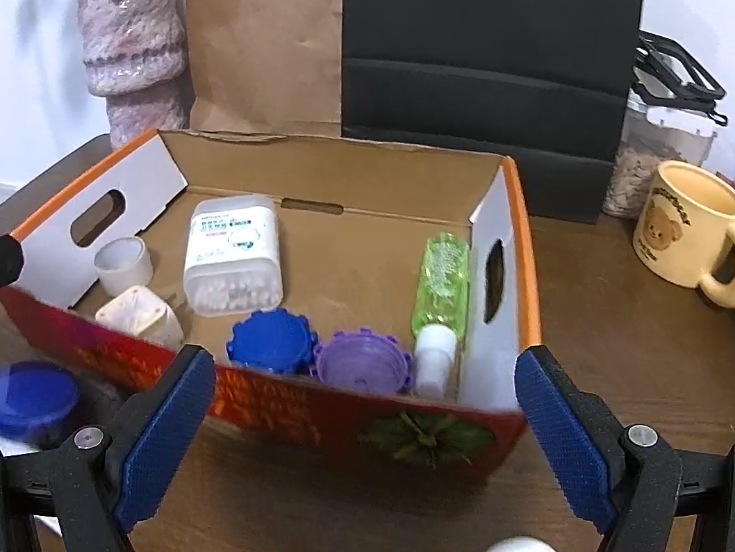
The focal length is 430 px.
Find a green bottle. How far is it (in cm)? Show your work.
Position in the image: (440, 318)
Opposite edges: (414, 311), (466, 319)
Apparent span = sqrt((466 - 414)**2 + (319 - 311)**2) = 53 px
Actual span ~ 3.1 cm
Distance from the camera = focal length * actual span / apparent span = 430 * 3.1 / 53 = 25.2 cm
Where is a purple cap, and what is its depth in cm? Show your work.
Position in the image: (362, 361)
Opposite edges: (314, 352), (412, 366)
Apparent span = sqrt((412 - 314)**2 + (366 - 352)**2) = 99 px
Actual span ~ 5.2 cm
Distance from the camera = focal length * actual span / apparent span = 430 * 5.2 / 99 = 22.6 cm
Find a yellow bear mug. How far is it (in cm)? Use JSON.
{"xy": [690, 224], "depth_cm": 26.1}
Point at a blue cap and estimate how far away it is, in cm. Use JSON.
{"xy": [277, 340], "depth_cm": 23.1}
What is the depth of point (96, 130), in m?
0.591
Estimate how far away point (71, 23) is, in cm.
49.3
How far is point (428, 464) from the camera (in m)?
0.174
